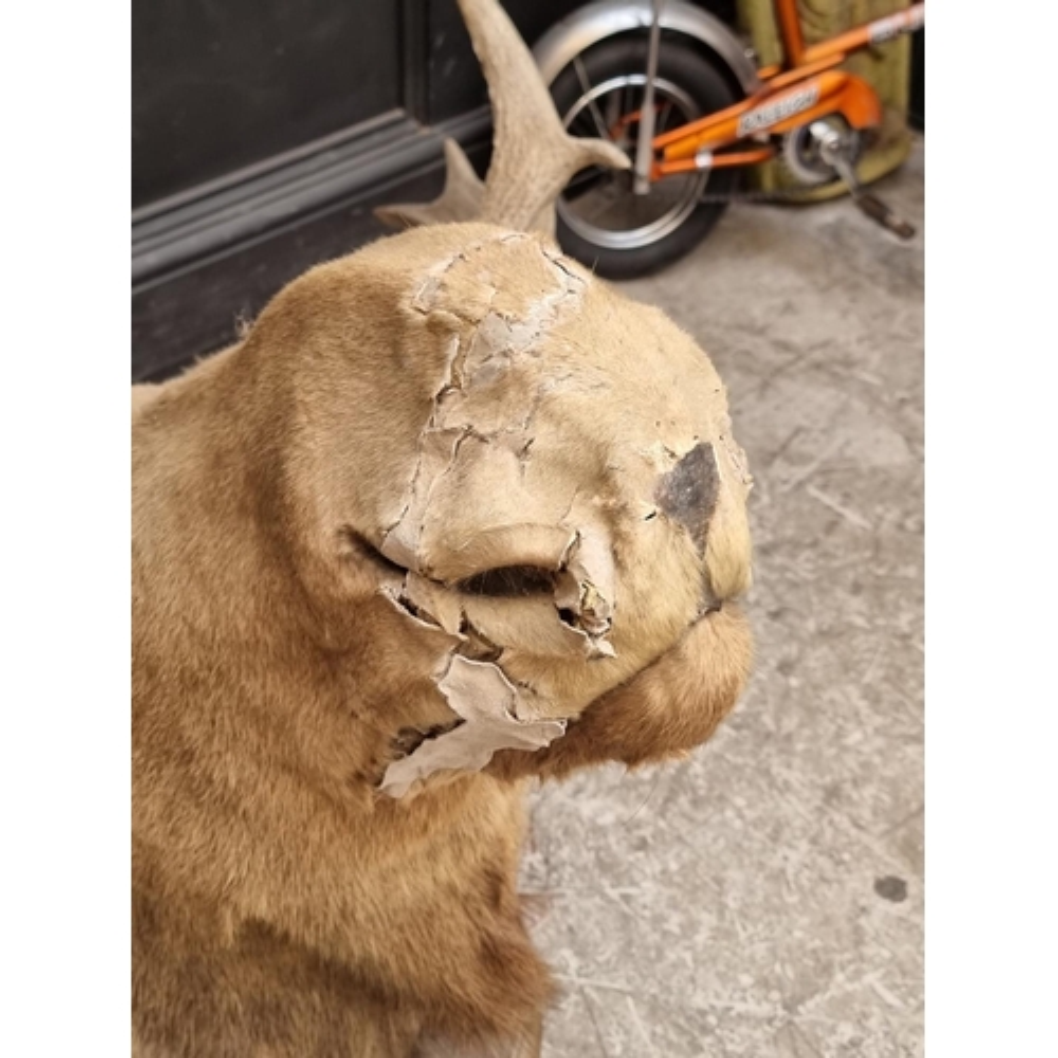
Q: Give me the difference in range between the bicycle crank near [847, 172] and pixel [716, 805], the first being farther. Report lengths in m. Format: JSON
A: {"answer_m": 0.56}
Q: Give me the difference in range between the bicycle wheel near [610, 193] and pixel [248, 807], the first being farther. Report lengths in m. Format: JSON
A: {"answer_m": 1.22}
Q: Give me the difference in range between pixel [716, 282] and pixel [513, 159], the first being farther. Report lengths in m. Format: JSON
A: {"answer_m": 1.00}
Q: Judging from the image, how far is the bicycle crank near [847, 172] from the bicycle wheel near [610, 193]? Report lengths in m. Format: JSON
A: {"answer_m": 0.28}
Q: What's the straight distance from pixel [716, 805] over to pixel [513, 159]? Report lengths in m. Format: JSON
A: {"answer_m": 0.71}
